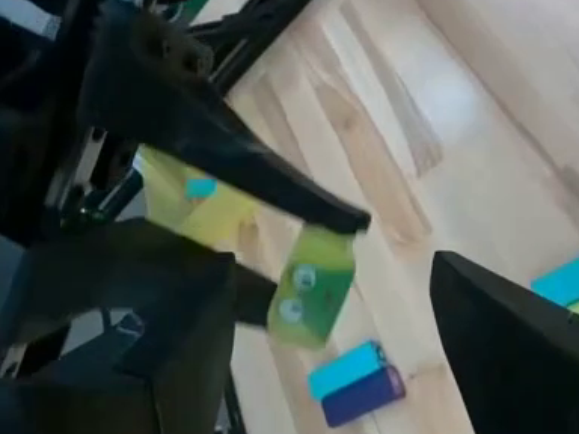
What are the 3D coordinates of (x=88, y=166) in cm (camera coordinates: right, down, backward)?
(-5.8, -1.5, -14.1)

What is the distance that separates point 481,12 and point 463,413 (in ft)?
1.068

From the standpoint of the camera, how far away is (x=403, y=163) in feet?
1.438

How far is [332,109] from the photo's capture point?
51.3 centimetres

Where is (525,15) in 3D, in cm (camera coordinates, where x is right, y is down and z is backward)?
(19.1, -16.3, -38.3)

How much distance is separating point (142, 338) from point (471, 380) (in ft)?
0.195

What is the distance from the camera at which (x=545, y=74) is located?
364mm

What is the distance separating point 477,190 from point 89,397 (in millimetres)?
381

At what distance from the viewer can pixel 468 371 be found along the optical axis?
9.1 centimetres

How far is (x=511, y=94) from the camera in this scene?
0.379m

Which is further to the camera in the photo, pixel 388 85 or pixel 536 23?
pixel 388 85

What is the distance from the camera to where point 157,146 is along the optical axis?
12.1 centimetres

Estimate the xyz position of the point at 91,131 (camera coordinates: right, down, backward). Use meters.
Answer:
(-0.055, -0.024, -0.136)

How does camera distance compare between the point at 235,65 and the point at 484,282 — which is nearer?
the point at 484,282

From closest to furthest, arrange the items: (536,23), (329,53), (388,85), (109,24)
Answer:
(109,24) < (536,23) < (388,85) < (329,53)

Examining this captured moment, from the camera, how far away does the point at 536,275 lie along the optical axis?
0.342 metres

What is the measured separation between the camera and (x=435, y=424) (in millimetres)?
373

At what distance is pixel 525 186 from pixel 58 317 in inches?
13.08

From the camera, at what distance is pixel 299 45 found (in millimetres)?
573

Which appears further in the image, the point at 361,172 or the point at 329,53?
the point at 329,53

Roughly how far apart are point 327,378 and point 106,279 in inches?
13.28

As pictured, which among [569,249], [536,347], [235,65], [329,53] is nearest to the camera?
[536,347]

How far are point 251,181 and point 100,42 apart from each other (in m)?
0.047
